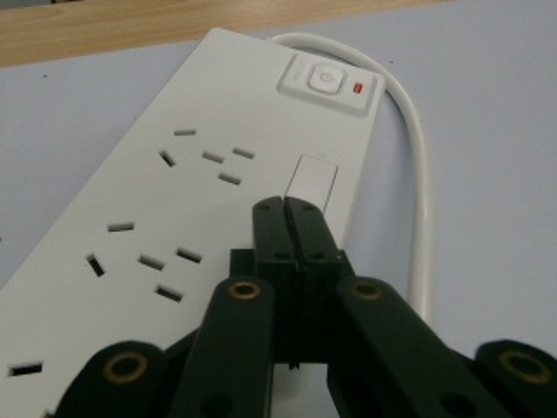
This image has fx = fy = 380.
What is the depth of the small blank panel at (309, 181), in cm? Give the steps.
Physical span ≈ 1.4 cm
Edges: (293, 176), (331, 189)
Span in pixels = √((331 - 293)² + (189 - 176)²) = 40 px
Depth = focal length · physical span / span in pixels = 380 · 1.4 / 40 = 13.3 cm
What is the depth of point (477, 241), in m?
0.152
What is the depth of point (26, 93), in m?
0.182
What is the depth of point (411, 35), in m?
0.230
